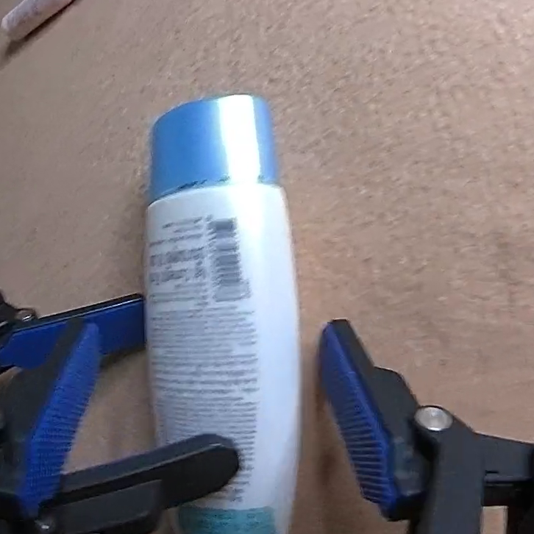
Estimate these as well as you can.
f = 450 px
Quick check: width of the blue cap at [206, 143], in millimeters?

About 36 millimeters across.

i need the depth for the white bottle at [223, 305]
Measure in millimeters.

It's about 111 millimeters away.

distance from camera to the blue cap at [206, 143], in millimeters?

Approximately 122 millimeters.

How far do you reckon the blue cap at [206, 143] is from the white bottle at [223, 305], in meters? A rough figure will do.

Looks like 0.04 meters.

